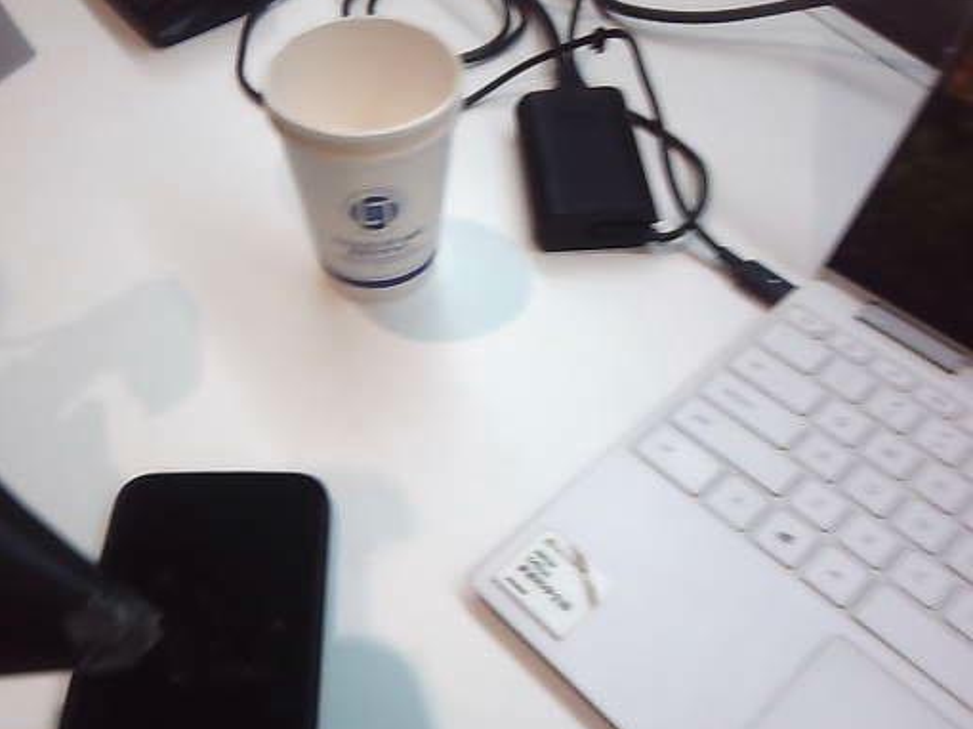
- Which side edge of the image is the black power brick at 594,203 not nearer to than the white laptop, left or right?
= right
- Facing the same way as the lens, would the white laptop be off to your right or left?
= right
